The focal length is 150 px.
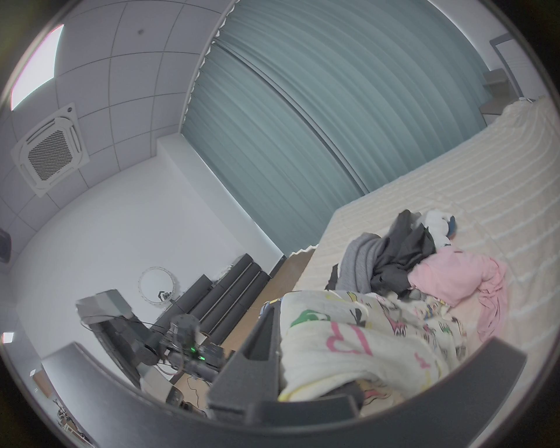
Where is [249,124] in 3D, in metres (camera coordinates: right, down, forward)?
(-0.335, -1.119, 1.484)

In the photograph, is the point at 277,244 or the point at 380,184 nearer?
the point at 380,184

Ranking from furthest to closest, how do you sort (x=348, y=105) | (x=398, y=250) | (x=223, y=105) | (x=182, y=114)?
(x=182, y=114), (x=223, y=105), (x=348, y=105), (x=398, y=250)

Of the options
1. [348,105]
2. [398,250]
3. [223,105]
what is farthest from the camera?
[223,105]

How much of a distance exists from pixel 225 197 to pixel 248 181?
1.692 feet

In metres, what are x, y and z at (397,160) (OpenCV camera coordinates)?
(0.985, -0.528, 1.003)

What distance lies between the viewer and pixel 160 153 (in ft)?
6.471

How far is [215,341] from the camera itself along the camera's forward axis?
1449 mm

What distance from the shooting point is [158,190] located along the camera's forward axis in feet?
6.478

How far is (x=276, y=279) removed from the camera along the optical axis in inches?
82.53

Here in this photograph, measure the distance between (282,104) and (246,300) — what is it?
2317mm

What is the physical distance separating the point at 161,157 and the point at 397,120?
10.344 feet

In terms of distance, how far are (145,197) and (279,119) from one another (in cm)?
221.1

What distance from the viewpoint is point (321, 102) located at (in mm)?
1045

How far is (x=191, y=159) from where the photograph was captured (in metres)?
2.085

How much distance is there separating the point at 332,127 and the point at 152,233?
2.540 metres

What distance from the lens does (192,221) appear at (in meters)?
2.153

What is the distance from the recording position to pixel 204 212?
2144mm

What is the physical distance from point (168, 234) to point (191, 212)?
49.6 cm

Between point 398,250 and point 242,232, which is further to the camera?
point 242,232

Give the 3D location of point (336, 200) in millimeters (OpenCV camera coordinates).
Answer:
(594, -248, 1511)

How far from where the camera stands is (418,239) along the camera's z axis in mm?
282
